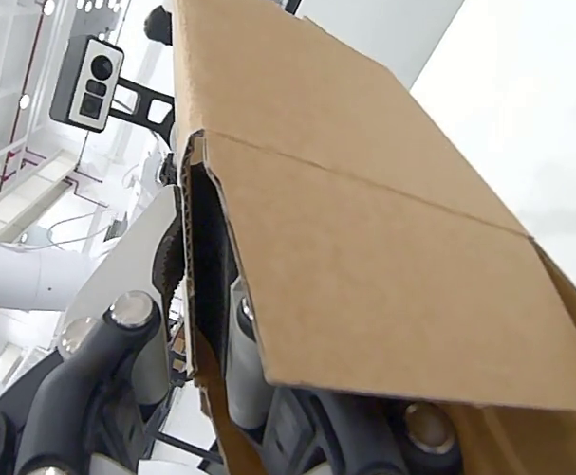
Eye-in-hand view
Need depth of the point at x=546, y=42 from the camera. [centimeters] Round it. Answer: I'd say 46 cm.
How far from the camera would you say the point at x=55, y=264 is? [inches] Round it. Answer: Looks like 23 in.
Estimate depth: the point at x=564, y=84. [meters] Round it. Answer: Depth: 0.41 m.
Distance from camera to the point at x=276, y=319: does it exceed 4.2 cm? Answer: Yes
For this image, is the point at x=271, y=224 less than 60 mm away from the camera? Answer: No
